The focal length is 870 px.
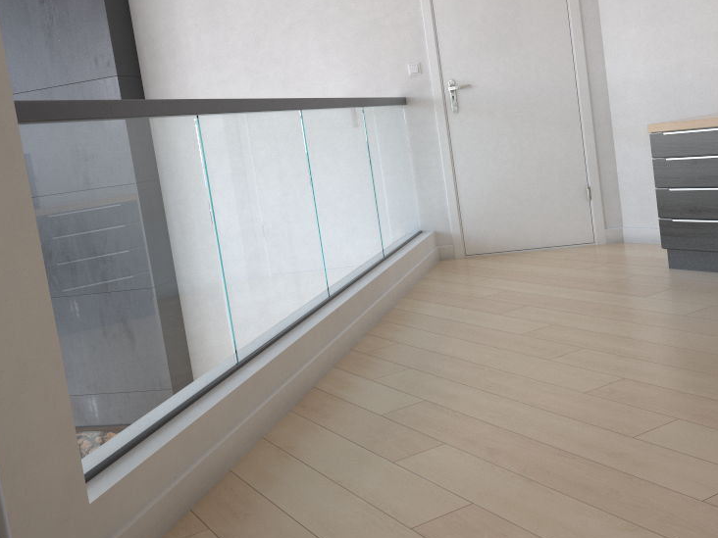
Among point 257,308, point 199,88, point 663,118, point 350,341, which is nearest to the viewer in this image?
point 257,308

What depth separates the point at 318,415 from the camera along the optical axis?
2950 millimetres

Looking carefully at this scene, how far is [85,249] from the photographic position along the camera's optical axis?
7.11ft

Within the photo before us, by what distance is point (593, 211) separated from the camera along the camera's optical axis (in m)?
5.46

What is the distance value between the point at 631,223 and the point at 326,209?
7.59 feet

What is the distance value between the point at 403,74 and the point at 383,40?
0.86 feet

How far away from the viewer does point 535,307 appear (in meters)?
4.06

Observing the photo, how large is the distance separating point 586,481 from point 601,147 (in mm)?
3602

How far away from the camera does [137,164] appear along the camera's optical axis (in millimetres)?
2434

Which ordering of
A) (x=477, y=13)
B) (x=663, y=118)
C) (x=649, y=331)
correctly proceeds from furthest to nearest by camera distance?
(x=477, y=13) > (x=663, y=118) > (x=649, y=331)

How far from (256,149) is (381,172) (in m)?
1.78

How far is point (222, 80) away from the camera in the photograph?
5.97m

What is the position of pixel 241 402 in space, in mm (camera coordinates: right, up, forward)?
(-364, -414, 2728)

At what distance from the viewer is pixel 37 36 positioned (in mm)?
5934

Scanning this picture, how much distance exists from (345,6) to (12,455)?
4.48m

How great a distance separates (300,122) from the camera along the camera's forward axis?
3.74 m

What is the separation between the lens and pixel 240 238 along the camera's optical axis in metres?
3.05

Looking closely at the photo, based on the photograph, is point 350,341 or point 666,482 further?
point 350,341

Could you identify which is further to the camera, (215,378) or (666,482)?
(215,378)

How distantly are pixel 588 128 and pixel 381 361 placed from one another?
260 centimetres

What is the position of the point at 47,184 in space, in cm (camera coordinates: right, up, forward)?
(-73, 20, 204)

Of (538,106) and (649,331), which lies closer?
(649,331)

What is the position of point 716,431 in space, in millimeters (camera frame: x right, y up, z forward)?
(952, -433, 2331)
